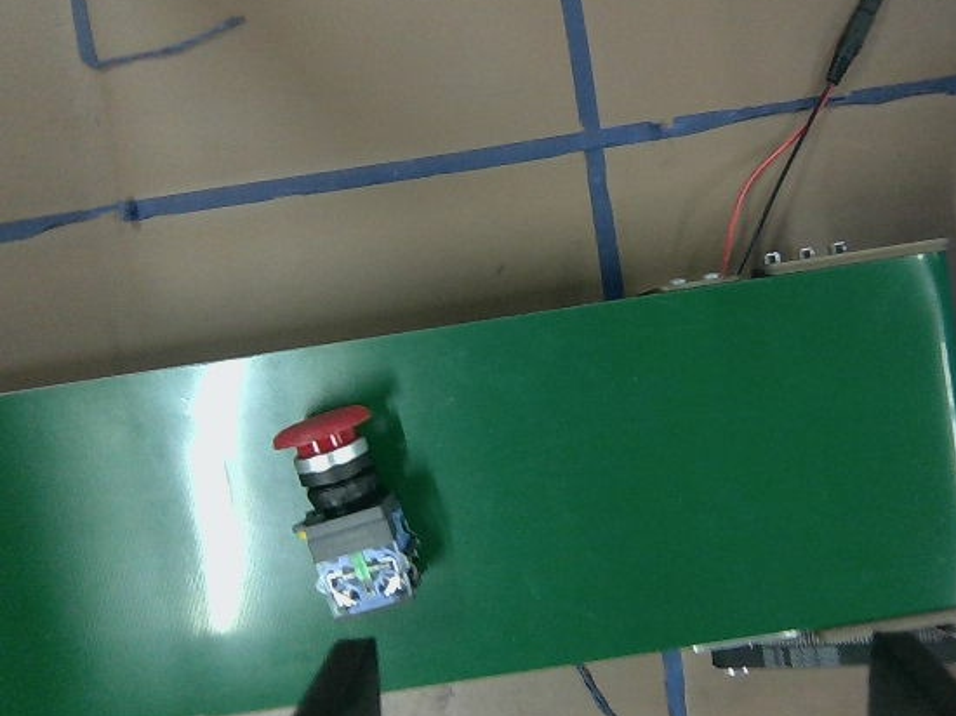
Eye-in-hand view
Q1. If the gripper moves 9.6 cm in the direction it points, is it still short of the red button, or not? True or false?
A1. True.

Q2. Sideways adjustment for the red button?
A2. Left 10.7 cm.

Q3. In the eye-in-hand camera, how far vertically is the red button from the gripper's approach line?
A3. Up 1.1 cm.

